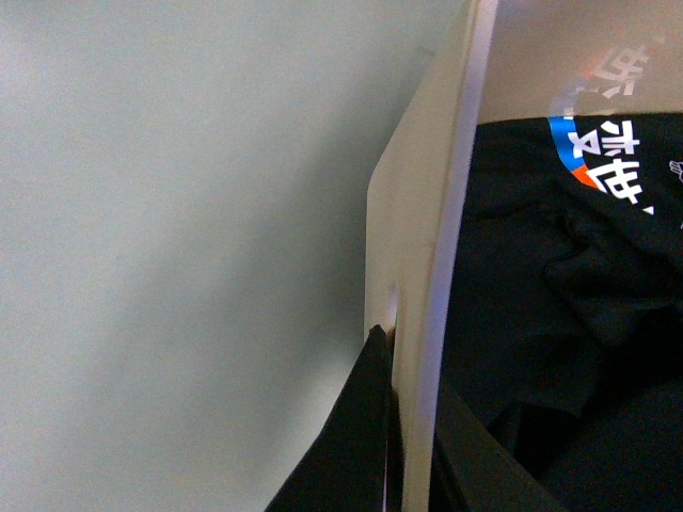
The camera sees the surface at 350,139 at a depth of 11.8 inches.
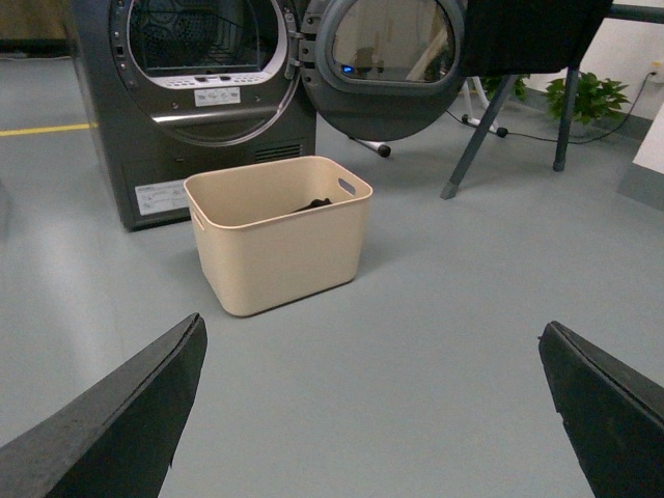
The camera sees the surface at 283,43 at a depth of 43.7 inches.
